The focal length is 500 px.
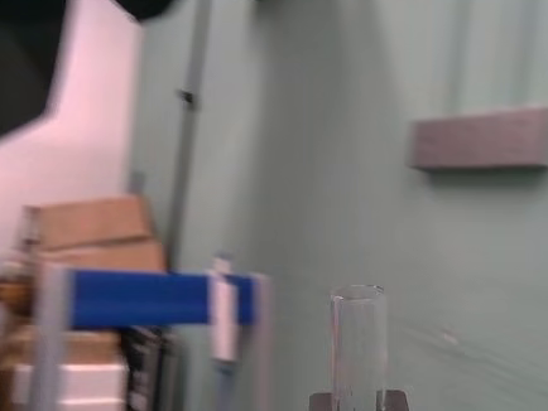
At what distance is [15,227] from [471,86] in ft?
7.665

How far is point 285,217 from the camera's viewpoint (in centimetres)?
130.3

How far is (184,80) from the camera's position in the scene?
2.110 meters

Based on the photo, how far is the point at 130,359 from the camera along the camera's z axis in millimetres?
1805

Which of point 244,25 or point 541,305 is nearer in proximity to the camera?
point 541,305

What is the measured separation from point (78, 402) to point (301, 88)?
122.4cm

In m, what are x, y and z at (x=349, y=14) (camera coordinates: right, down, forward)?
(0.177, -0.446, 1.170)

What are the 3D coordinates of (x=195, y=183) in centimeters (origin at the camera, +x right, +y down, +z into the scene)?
(-28.2, -7.9, 185.6)

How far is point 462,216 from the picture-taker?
824 millimetres

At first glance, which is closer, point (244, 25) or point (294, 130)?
point (294, 130)

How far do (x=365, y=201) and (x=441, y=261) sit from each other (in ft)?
0.795

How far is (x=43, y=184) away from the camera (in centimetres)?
258.5

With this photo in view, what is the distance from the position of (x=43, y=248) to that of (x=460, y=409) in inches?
56.67

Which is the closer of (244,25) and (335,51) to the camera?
(335,51)

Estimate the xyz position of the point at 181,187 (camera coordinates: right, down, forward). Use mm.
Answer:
(-218, -42, 1219)

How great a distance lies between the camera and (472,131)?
2.572 ft

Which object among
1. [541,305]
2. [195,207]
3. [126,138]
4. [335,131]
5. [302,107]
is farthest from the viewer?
[126,138]

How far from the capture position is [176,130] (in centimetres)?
213.3

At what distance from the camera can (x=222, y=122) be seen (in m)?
1.707

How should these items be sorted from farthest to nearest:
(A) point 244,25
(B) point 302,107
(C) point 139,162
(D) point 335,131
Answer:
(C) point 139,162 > (A) point 244,25 > (B) point 302,107 > (D) point 335,131

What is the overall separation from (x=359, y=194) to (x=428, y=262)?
0.249 m

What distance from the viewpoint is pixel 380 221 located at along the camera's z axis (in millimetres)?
996

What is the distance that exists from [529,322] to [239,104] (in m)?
1.154
